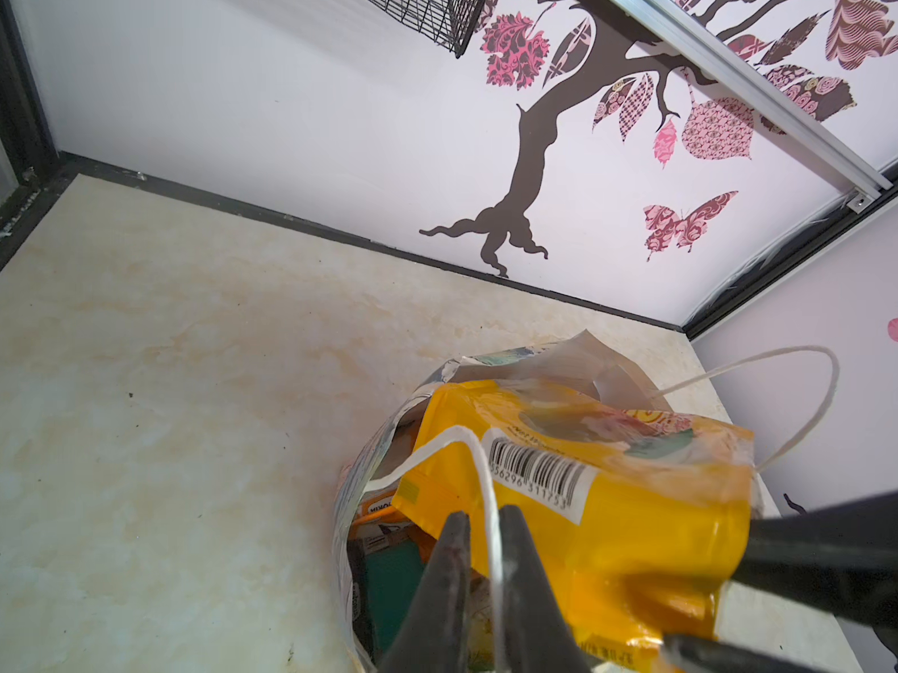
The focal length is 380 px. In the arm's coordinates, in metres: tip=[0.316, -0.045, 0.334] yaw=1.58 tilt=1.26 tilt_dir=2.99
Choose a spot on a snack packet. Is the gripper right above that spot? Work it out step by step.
Snack packet: at (609, 510)
Spot straight below the gripper: (303, 653)
Offset right in the picture ≈ 0.047 m
Offset up in the picture ≈ 0.013 m
Picture right, in the arm's axes = (cos(yaw), sin(yaw)) = (cos(1.58), sin(1.58)) = (-0.009, 1.000)
Picture up, in the arm's axes = (-sin(yaw), cos(yaw)) = (-1.000, -0.009)
Move = offset right × picture right + offset up × picture up = 0.047 × (-0.009, 1.000) + 0.013 × (-1.000, -0.009) = (-0.013, 0.047) m
Target = tip + move = (0.316, -0.045) + (-0.013, 0.047) = (0.303, 0.002) m
Distance to move = √((-0.013)² + 0.047²) = 0.049 m
Lined up (within 0.02 m)? 0.049 ≥ 0.02, so no
